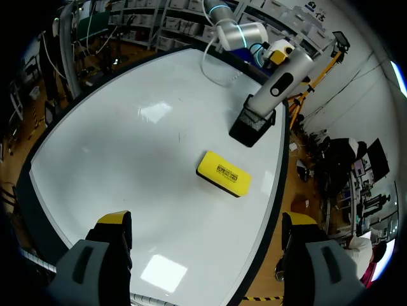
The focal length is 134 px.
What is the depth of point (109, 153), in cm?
21.8
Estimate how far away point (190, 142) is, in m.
0.29
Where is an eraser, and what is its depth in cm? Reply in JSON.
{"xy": [224, 174], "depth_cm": 26.6}
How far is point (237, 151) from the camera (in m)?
0.32
